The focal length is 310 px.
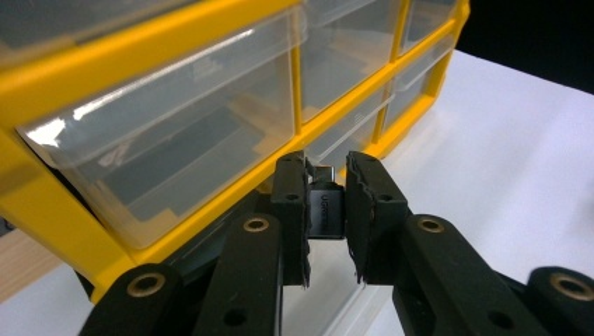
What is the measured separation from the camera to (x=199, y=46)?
108 mm

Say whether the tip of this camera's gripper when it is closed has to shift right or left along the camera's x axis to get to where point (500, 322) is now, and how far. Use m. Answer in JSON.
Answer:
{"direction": "right", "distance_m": 0.023}

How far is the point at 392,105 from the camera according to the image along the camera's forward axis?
316mm

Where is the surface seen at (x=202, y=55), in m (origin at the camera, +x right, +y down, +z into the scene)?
(-0.034, -0.041, 0.110)

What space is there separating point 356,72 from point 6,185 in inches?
7.90

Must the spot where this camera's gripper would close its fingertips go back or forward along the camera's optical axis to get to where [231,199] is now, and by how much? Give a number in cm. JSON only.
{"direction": "forward", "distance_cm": 6.5}

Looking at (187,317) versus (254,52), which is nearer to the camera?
(187,317)

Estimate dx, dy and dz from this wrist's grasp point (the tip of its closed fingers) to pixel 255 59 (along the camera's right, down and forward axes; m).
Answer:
(-0.027, -0.048, 0.015)

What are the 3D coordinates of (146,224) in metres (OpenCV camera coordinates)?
(-0.070, 0.026, 0.140)

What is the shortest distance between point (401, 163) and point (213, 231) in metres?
0.238

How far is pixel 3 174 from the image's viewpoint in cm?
8.6

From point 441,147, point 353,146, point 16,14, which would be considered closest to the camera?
point 16,14

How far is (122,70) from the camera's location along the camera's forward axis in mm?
93

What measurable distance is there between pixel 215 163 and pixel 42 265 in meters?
0.238

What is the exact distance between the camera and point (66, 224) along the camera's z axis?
10.7 cm

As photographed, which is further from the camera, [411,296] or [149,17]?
[149,17]

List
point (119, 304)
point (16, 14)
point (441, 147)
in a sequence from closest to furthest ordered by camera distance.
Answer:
point (119, 304) → point (16, 14) → point (441, 147)

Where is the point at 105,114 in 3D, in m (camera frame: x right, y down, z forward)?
(-0.059, -0.017, 0.094)

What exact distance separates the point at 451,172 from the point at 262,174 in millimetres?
239

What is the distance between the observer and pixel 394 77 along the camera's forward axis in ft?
0.869

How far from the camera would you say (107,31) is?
91 millimetres

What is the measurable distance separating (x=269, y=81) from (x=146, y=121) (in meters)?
0.071

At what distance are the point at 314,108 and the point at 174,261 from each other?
0.126 m

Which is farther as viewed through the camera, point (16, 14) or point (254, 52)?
point (254, 52)

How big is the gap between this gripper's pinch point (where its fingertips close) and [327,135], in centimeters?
11.4

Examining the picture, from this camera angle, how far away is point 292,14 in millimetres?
135

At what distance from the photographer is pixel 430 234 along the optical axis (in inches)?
2.70
